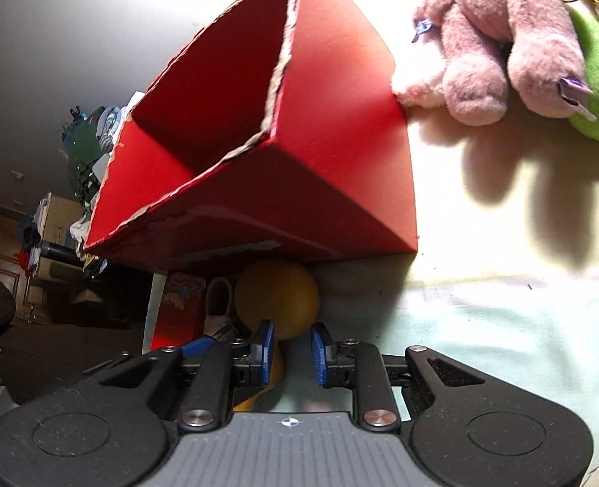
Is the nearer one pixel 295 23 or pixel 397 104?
pixel 295 23

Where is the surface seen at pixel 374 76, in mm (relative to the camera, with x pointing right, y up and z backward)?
(50, 109, -178)

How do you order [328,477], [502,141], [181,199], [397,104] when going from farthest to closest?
[397,104], [502,141], [181,199], [328,477]

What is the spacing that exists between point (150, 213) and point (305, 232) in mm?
84

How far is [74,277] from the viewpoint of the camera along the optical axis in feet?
3.277

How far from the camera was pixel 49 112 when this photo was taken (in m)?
0.786

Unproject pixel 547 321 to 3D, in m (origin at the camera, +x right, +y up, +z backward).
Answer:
(0.128, -0.039, -0.119)

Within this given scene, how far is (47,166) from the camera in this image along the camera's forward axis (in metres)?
1.142

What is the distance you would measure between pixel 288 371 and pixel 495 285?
0.156m

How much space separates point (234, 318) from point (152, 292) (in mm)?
258

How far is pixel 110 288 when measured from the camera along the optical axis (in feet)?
3.756

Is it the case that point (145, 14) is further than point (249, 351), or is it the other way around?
point (145, 14)

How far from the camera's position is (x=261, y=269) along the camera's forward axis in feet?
0.654

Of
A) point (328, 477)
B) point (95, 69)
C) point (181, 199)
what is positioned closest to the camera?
point (328, 477)

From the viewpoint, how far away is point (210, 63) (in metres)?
0.259

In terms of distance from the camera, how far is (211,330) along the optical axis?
8.72 inches

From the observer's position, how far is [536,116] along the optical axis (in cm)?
14.4

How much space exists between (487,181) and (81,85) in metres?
1.057

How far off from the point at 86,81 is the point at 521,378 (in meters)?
1.106

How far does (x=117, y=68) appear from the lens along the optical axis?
2.174 feet

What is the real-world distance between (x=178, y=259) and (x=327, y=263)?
12.2 cm

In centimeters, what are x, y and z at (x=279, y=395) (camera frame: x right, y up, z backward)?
(-1.5, -11.6, -21.8)
